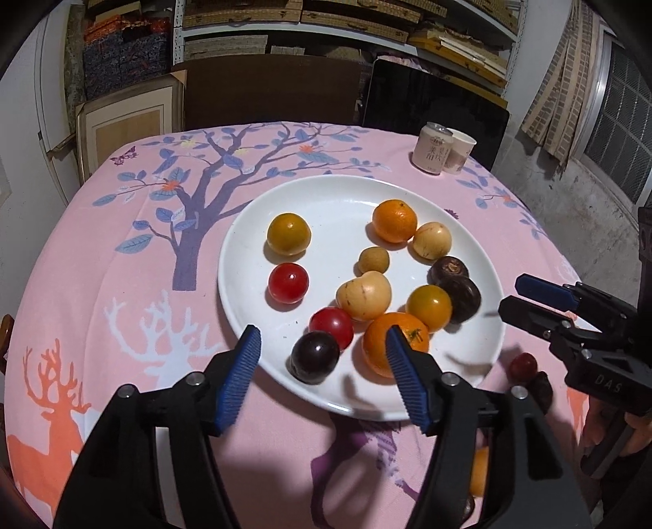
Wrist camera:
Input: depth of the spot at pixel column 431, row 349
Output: Approximately 0.184 m.
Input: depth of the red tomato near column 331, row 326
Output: Approximately 0.158 m.
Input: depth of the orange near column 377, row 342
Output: Approximately 0.148 m.
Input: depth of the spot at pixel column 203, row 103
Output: Approximately 0.877 m.
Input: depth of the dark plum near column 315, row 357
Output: Approximately 0.133 m.
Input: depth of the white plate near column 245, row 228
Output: Approximately 0.211 m.
